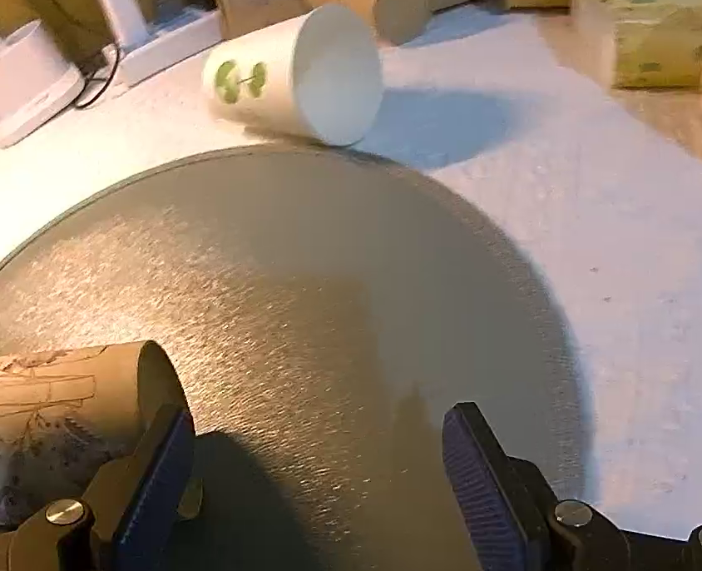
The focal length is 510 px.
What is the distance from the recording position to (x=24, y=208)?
0.959 feet

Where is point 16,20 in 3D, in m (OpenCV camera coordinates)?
(-0.317, -0.255, 0.366)

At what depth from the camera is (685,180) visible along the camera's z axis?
196mm

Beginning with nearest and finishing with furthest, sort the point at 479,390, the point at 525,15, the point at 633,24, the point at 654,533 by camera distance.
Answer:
the point at 654,533, the point at 479,390, the point at 633,24, the point at 525,15

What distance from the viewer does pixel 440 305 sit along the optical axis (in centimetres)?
18.0

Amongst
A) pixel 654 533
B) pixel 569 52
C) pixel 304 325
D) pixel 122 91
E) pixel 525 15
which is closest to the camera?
pixel 654 533

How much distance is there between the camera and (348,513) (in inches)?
5.41

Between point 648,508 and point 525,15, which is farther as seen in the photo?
point 525,15

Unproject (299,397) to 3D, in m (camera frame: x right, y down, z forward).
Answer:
(-0.017, 0.037, 0.166)

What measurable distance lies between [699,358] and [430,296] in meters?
0.102

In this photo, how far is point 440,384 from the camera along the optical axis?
0.160m

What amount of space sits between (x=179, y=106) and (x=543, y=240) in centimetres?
26.7

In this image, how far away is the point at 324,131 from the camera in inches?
9.39

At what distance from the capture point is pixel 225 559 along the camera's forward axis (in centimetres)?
13.2

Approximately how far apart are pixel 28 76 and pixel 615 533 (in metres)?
0.521

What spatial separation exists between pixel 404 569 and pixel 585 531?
6.8cm

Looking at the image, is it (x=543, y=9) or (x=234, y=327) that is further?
(x=543, y=9)

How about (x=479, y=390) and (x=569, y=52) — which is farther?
(x=569, y=52)

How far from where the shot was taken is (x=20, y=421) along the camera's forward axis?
0.346 ft

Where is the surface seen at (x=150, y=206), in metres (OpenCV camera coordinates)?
(-0.106, -0.042, 0.255)

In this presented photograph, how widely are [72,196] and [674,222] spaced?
331 millimetres

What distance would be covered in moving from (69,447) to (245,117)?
0.201m

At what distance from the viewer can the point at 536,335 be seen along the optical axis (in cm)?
16.4
